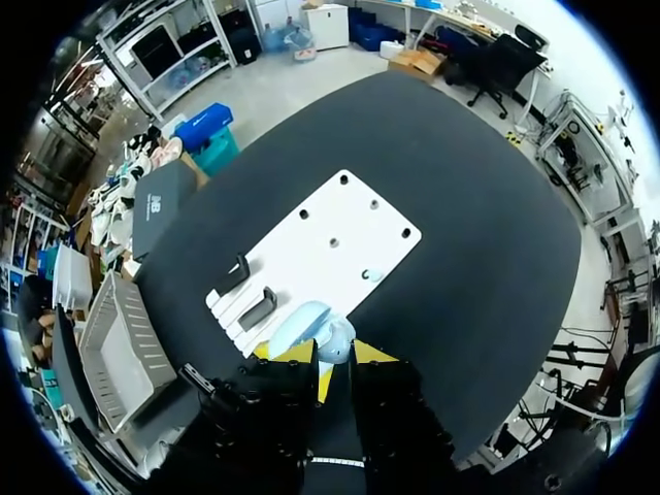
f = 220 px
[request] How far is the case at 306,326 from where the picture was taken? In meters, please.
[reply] 0.109 m
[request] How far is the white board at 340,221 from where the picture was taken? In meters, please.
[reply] 0.300 m
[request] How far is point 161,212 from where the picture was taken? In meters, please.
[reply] 0.495 m
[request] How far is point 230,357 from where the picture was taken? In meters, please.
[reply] 0.273 m
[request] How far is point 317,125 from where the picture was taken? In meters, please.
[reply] 0.360 m
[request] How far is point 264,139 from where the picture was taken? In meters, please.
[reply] 0.362 m
